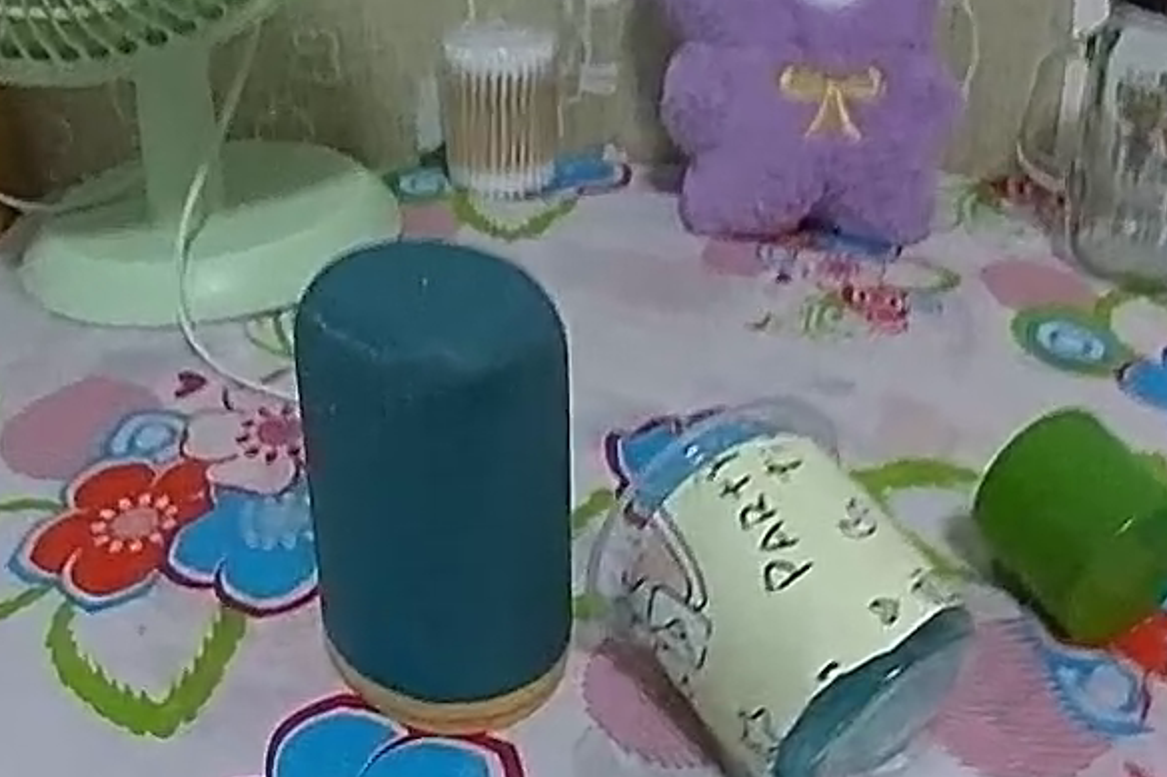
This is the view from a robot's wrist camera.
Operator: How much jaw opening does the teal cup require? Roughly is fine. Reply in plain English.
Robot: About 0.06 m.
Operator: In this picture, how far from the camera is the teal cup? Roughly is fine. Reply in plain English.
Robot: Close to 0.26 m.
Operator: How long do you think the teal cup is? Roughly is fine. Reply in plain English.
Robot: Around 0.12 m, longest side.
